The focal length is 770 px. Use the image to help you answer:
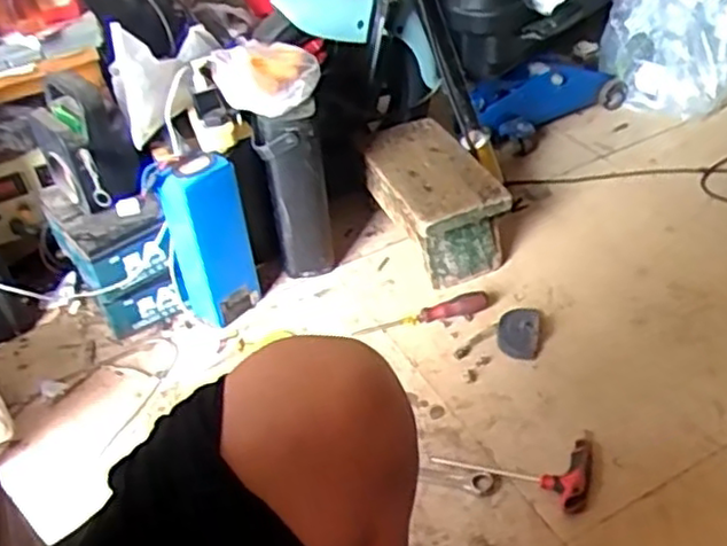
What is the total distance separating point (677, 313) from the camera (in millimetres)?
1193

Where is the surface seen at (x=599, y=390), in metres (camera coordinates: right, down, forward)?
(0.332, 0.165, 1.082)

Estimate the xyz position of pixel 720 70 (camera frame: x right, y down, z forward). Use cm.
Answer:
(76.9, -43.5, 165.5)

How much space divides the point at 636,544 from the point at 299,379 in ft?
2.114

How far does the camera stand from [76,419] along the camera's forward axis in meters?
1.139

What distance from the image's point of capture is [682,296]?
4.007ft

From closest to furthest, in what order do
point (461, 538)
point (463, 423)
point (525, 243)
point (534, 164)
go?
point (461, 538), point (463, 423), point (525, 243), point (534, 164)

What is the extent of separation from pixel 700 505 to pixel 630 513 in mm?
87

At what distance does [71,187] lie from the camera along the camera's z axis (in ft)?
3.761

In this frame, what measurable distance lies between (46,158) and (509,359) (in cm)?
75.9

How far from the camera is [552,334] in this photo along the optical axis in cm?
116.1

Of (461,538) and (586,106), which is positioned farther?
(586,106)

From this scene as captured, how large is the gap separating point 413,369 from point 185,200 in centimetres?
41.0

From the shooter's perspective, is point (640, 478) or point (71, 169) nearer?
point (640, 478)

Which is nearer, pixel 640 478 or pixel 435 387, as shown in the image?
pixel 640 478

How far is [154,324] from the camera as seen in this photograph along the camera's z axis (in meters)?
1.231

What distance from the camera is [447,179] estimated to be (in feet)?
4.084

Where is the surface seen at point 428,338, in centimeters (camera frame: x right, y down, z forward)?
(9.9, 10.0, 116.9)

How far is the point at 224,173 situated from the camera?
1.131 meters

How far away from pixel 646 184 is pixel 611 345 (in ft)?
1.480

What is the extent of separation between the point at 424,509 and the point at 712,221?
0.758 meters

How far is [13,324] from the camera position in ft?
4.037

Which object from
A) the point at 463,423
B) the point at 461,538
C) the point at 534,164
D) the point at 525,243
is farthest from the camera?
the point at 534,164
